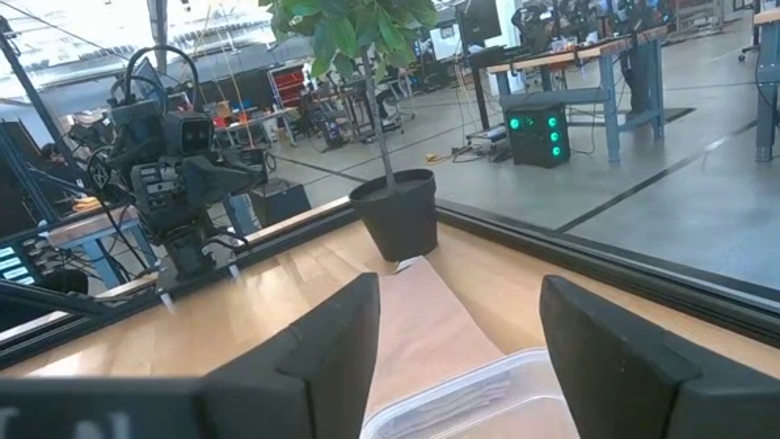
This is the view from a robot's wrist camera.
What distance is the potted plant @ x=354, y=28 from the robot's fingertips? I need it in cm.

40.0 cm

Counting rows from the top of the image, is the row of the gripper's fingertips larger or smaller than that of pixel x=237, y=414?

smaller

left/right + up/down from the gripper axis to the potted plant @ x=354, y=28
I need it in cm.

left by 7.8 cm; up by 10.3 cm

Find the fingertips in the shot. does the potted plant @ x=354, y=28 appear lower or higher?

higher

